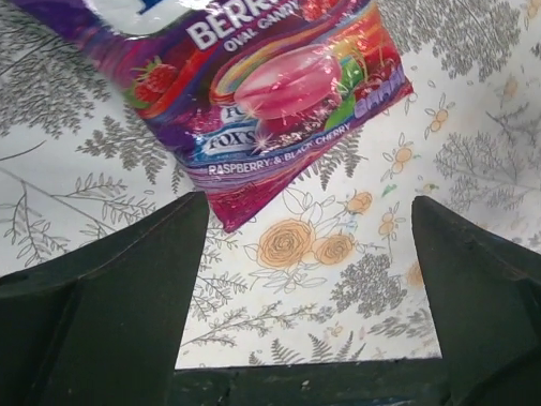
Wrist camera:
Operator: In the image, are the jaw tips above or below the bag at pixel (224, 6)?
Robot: Below.
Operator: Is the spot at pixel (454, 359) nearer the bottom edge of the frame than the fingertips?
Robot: Yes.
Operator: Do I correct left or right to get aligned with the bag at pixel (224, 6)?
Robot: Left.
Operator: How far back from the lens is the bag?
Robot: 6.4 in.
